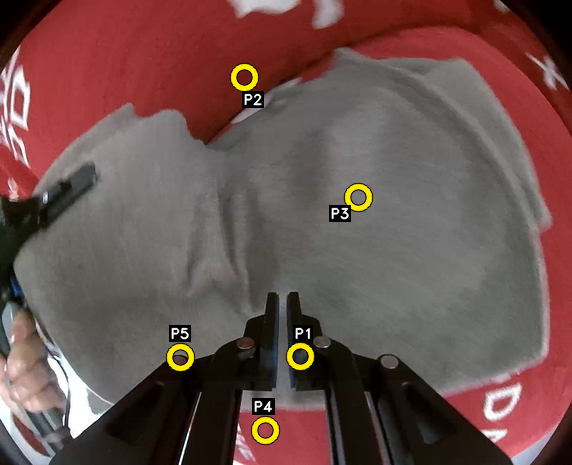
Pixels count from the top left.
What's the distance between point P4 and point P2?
The distance from point P4 to point P2 is 35.5 centimetres.
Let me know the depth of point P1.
Measured from the camera, point P1 is 7.2 centimetres away.
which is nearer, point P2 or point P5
When point P2 and point P5 are compared by distance to the camera, the closer is point P5.
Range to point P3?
Point P3 sits 15.5 centimetres from the camera.
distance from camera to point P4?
The camera sees point P4 at a depth of 16.5 centimetres.
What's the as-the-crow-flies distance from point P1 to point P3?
Point P1 and point P3 are 12.3 centimetres apart.
